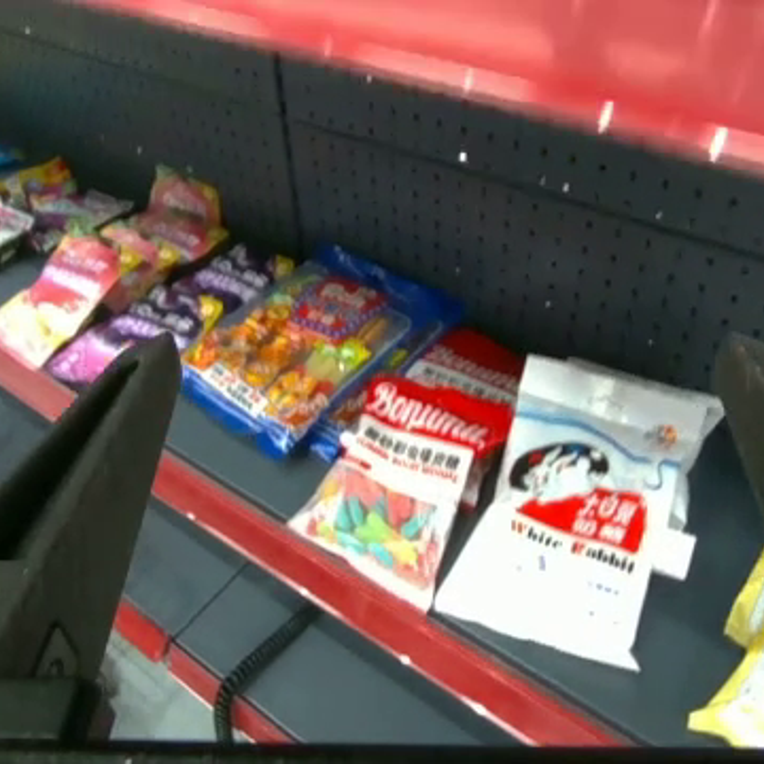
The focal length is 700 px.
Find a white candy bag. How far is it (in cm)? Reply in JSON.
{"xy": [565, 550], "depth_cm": 49.5}
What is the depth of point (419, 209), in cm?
67.6
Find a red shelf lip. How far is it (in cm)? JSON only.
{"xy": [474, 678], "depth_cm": 48.2}
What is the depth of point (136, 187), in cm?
93.4
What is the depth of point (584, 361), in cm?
67.2
